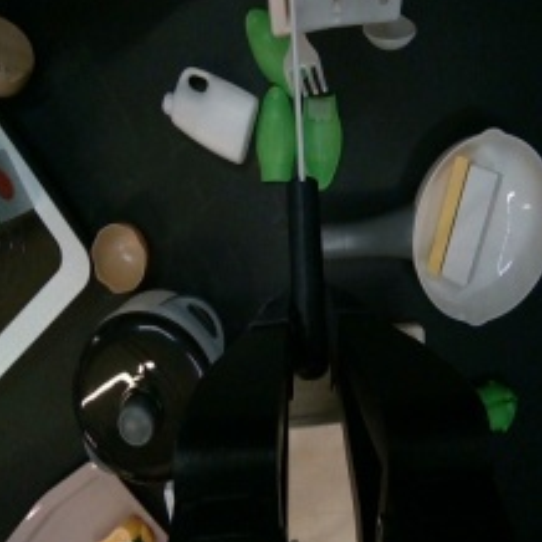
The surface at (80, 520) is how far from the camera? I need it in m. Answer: 0.402 meters or so.
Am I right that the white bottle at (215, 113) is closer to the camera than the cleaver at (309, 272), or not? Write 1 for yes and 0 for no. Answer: 0
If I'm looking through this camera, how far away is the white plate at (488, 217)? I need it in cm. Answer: Approximately 30.0 centimeters.
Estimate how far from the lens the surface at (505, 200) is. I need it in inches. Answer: It's roughly 12.2 inches from the lens.
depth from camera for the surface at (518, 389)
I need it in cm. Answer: 36.3 centimeters from the camera.
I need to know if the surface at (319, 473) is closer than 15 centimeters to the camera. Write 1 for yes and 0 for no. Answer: 0
